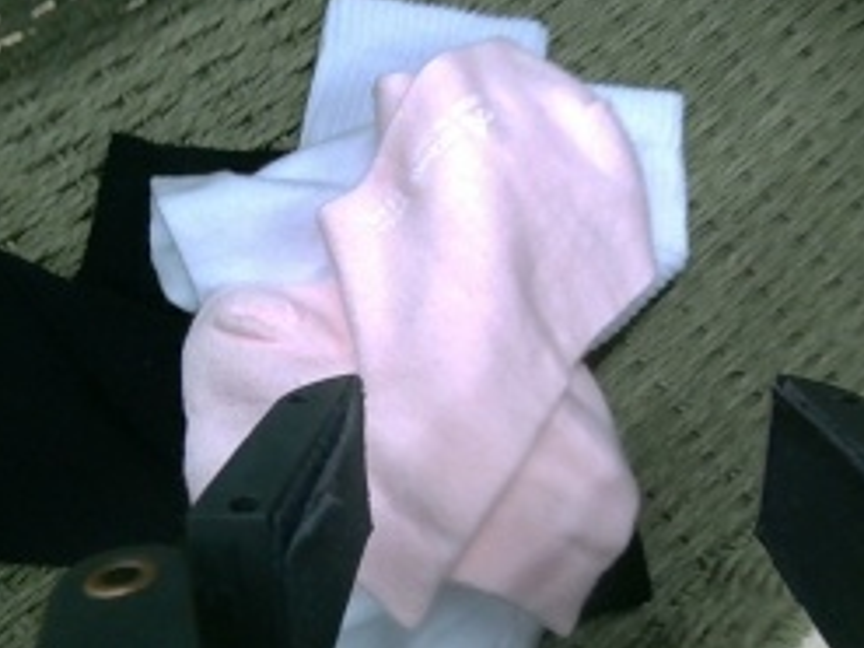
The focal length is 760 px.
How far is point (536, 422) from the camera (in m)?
0.18
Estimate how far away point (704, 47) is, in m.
0.27
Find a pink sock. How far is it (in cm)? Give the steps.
Pixel: (484, 232)
Endpoints: (466, 49), (521, 554)
Size in the image = √((521 - 466)² + (554 - 49)²) = 508 px
Real size ≈ 12.1 cm
Depth = focal length × real size / size in the image = 760 × 12.1 / 508 = 18.1 cm
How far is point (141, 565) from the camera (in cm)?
6.8
